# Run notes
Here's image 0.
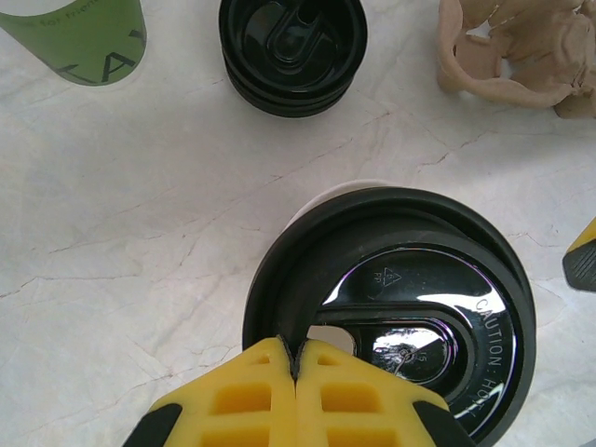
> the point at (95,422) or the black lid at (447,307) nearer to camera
the black lid at (447,307)
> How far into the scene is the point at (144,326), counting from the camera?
0.231 m
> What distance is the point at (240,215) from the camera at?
0.248 m
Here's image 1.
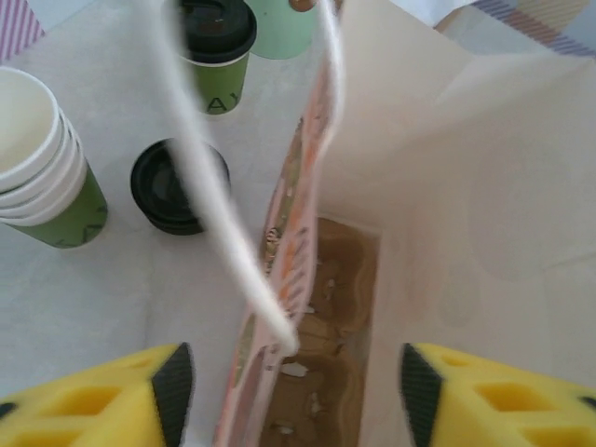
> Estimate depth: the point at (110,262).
0.349 m
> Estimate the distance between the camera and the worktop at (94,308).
0.331 m
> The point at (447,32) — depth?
0.550 m
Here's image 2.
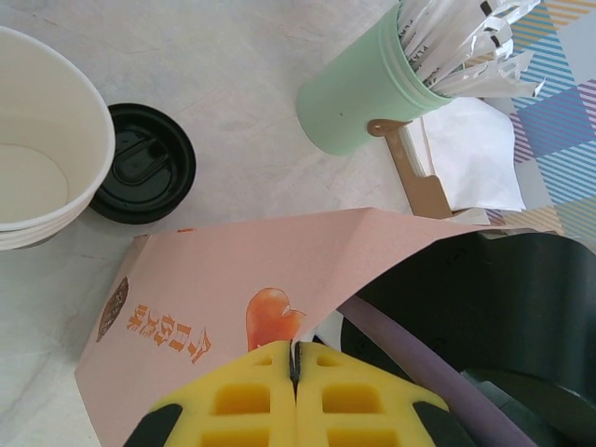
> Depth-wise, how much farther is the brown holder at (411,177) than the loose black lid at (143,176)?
0.216 m
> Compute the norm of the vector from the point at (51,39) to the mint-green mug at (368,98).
0.289 m
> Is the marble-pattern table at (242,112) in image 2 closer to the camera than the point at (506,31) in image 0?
nope
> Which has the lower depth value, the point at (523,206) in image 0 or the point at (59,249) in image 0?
the point at (59,249) in image 0
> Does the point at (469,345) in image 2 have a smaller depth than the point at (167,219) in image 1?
yep
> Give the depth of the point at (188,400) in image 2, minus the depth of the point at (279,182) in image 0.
-0.190 m
